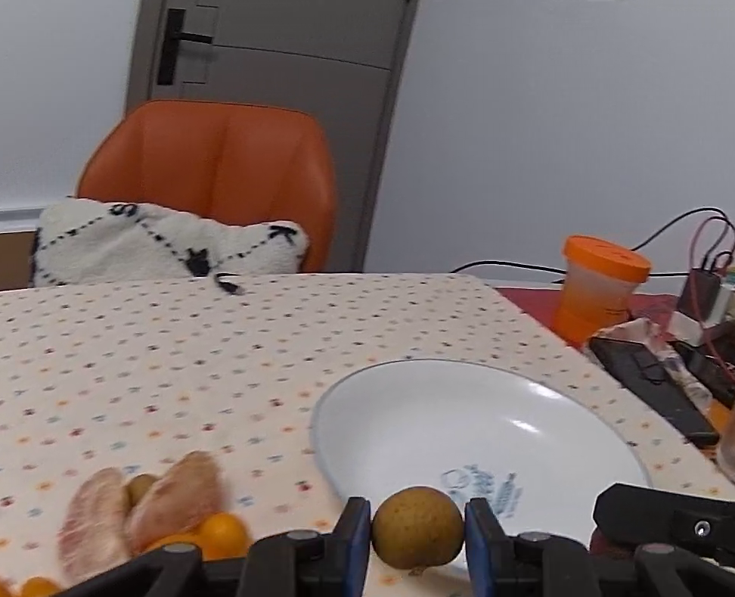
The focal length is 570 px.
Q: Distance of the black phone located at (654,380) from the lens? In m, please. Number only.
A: 0.481
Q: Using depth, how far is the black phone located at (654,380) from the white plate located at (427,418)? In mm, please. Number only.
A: 258
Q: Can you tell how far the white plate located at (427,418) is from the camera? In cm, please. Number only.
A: 36.8
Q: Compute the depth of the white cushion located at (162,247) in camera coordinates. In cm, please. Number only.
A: 85.3
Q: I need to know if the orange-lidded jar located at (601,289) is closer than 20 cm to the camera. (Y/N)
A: N
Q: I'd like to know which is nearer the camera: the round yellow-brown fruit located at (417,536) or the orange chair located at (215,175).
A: round yellow-brown fruit
